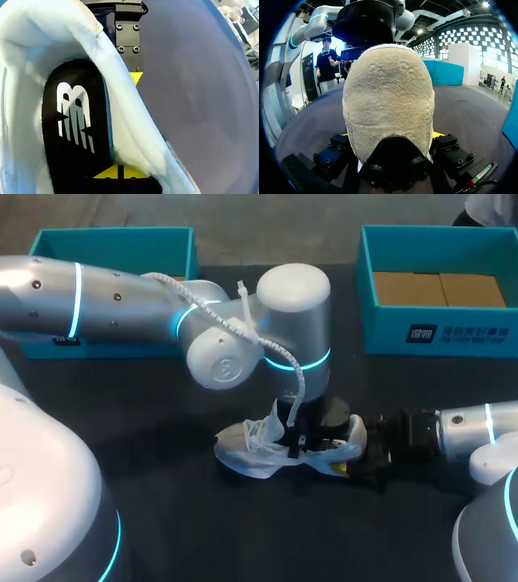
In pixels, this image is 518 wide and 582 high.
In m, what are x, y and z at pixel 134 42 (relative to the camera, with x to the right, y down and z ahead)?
(0.004, -0.044, 0.099)

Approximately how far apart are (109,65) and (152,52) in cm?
11.7

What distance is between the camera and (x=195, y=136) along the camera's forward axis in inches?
5.83

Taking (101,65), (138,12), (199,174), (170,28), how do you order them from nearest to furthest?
(101,65)
(138,12)
(199,174)
(170,28)

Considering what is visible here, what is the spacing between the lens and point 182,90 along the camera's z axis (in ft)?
0.52

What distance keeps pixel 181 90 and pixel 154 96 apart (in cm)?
3.9

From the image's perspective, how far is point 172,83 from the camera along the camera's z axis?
0.521 ft

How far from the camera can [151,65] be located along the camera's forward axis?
160 millimetres

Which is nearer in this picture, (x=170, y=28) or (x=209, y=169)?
(x=209, y=169)

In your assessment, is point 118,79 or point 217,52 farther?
point 217,52

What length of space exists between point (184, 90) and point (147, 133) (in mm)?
111

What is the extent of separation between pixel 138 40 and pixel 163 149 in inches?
3.26

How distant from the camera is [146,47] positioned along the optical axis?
16.5 cm

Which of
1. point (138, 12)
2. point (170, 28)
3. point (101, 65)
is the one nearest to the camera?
point (101, 65)

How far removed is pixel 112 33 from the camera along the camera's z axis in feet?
0.54

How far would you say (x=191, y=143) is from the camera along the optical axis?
145mm

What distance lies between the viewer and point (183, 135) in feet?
0.48

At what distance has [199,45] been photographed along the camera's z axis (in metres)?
0.19

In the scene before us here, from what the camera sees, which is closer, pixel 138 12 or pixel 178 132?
pixel 138 12

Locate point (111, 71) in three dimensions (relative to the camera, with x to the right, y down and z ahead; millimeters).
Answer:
(-9, -13, 65)

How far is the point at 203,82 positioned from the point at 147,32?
0.353ft

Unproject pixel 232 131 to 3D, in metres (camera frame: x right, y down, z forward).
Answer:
(0.172, 0.049, 0.162)
